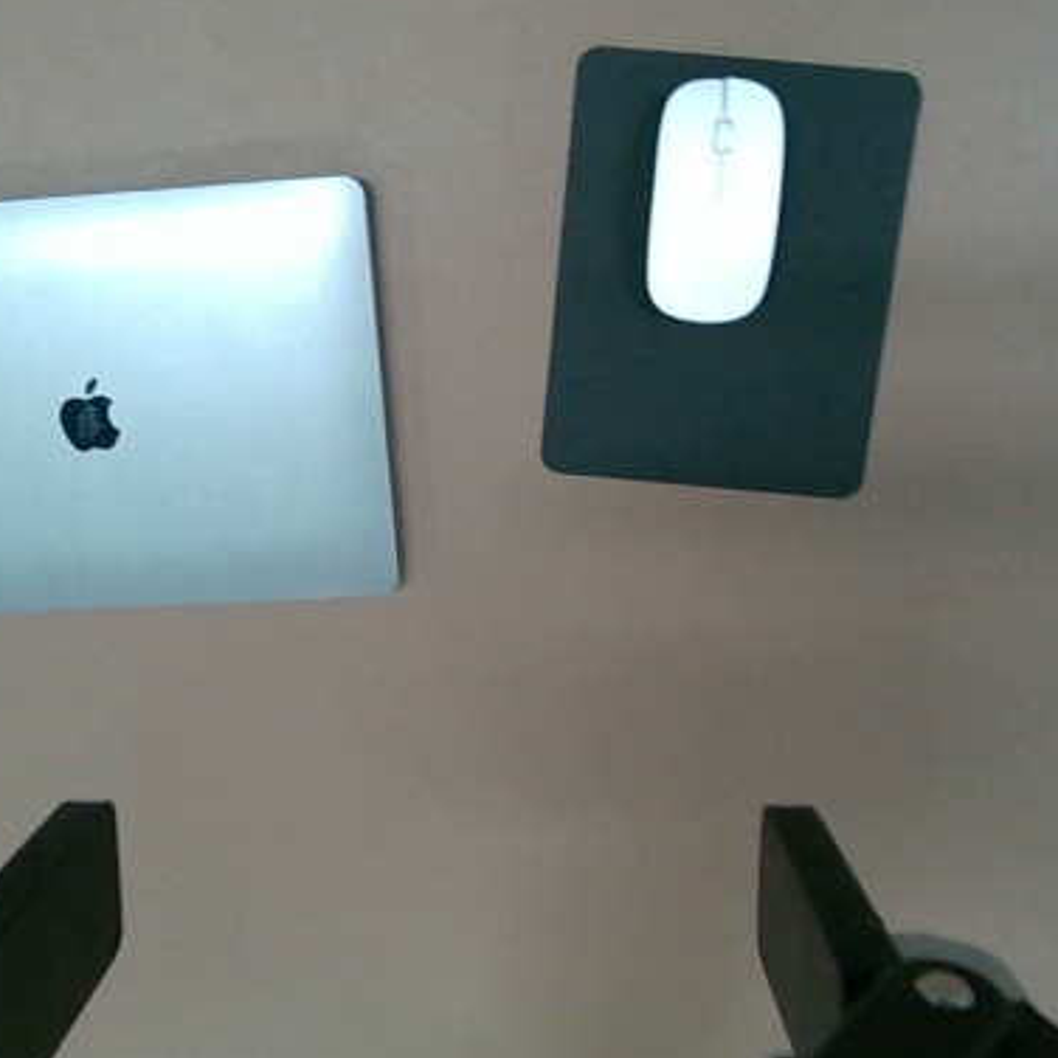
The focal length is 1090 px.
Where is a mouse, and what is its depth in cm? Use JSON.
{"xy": [718, 144], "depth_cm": 50.3}
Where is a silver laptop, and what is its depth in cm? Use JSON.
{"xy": [83, 398], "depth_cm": 55.3}
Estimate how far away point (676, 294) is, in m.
0.52
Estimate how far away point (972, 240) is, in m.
0.53
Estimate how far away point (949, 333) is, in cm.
54.0
